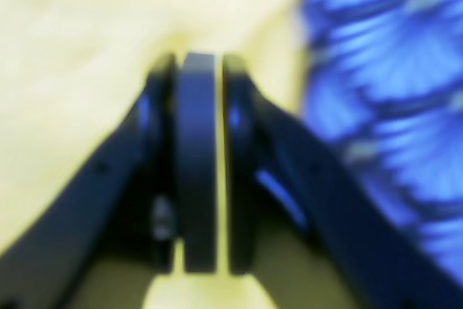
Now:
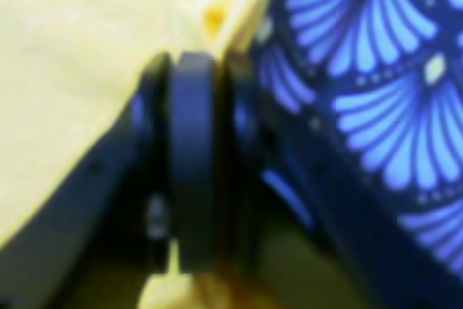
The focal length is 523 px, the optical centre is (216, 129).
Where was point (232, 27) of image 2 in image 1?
hidden
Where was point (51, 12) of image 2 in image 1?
[38, 84]
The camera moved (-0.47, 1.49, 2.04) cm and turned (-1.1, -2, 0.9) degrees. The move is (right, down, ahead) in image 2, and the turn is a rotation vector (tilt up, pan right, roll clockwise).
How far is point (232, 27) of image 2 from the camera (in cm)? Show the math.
Same point in image 1: hidden, so can't triangulate
Estimated depth ≈ 12.1 cm
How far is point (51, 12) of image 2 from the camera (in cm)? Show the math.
Same point in image 1: (38, 84)
Lens distortion: small
Without the rotation = (38, 84) rotated by (1.1, 2, -0.9) degrees = (57, 77)
Parallax in y = 77 - 12 = 65 px
Pixels from centre = 77 - 129 = -52 px
Depth = (focal length × move down - pixels from centre × move ahead) / parallax = (523 × 1.49 - (-52) × 2.04) / 65 = (779.27 - (-106.08)) / 65 = 885.35 / 65 = 13.6 cm
